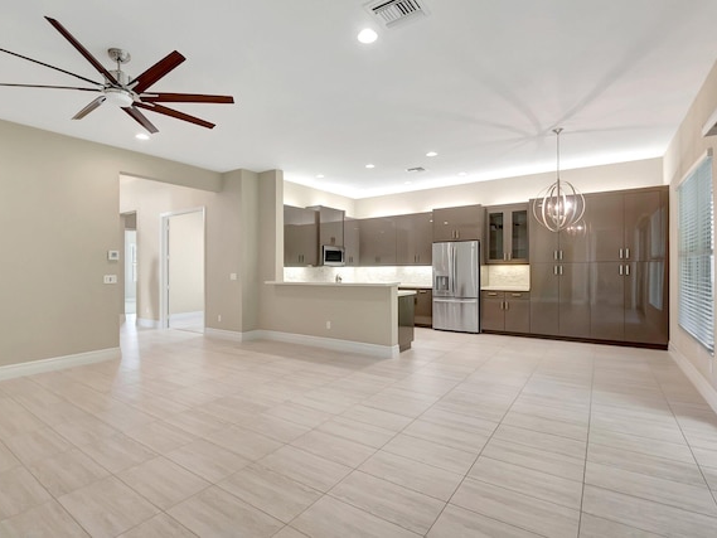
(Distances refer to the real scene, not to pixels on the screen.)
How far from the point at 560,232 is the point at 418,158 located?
8.91ft

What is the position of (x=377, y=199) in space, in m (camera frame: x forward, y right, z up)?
(8.80, 0.46, 1.69)

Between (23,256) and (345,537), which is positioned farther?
(23,256)

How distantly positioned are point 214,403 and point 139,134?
3.56 m

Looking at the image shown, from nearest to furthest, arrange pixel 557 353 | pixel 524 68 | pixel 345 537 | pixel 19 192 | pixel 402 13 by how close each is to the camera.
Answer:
pixel 345 537, pixel 402 13, pixel 524 68, pixel 19 192, pixel 557 353

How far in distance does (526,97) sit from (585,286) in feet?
11.9

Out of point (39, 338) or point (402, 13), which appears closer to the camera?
point (402, 13)

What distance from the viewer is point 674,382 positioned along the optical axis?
3.96 m

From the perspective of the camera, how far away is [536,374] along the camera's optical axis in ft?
14.0

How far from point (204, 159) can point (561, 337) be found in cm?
664

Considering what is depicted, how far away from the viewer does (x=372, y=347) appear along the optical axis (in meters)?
5.29

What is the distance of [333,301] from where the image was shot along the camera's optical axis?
5726 mm

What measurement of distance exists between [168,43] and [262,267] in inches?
166

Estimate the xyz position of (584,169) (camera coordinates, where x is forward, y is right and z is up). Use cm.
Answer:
(637, 396, 175)

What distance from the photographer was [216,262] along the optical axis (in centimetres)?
670

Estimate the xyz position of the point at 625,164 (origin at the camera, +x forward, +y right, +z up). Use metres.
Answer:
(6.09, 4.48, 1.75)

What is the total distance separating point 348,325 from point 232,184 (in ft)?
10.9

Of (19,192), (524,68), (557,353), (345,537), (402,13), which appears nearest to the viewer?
(345,537)

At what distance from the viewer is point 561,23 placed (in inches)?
102

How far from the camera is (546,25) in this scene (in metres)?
2.61

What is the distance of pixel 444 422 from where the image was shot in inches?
116

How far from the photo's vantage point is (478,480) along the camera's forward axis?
7.01 ft

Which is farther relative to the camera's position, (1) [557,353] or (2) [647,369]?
(1) [557,353]
